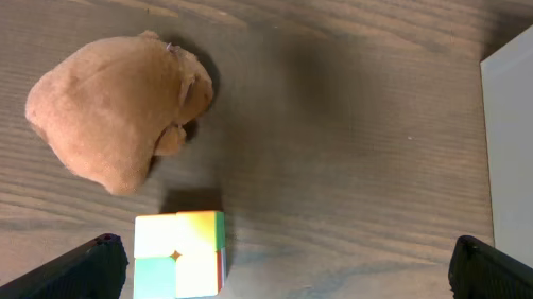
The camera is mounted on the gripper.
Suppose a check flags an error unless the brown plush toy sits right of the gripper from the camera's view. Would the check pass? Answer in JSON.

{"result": "no"}

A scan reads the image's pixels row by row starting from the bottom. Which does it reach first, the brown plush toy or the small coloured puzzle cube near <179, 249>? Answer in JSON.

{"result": "the small coloured puzzle cube"}

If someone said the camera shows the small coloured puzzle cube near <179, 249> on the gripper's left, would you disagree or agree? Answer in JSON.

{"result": "agree"}

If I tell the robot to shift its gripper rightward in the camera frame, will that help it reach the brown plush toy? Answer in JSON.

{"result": "no"}

